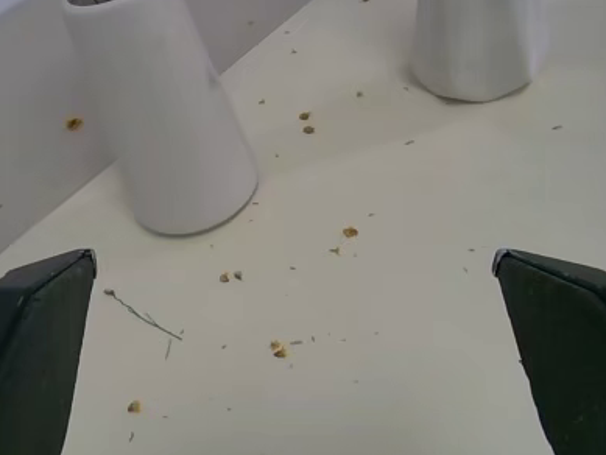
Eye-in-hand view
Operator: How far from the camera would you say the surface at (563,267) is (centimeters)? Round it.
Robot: 10cm.
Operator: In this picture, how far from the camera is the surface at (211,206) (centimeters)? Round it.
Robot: 34cm.
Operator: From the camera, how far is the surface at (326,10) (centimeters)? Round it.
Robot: 53cm.
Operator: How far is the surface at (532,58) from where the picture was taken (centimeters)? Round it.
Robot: 37cm.
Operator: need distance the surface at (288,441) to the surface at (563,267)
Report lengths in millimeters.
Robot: 184mm.
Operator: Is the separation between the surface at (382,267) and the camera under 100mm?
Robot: No.
